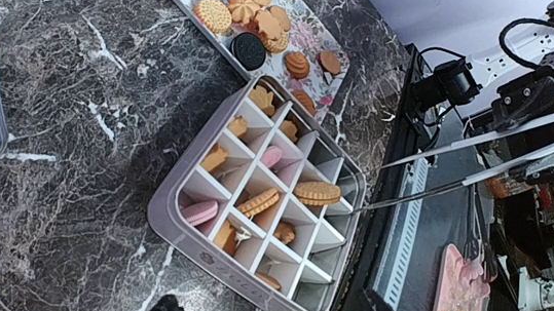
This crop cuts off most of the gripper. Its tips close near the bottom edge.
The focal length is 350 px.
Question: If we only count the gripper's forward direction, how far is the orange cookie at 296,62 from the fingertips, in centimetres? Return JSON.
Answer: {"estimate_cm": 40}

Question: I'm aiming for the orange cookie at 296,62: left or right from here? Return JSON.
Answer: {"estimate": "right"}

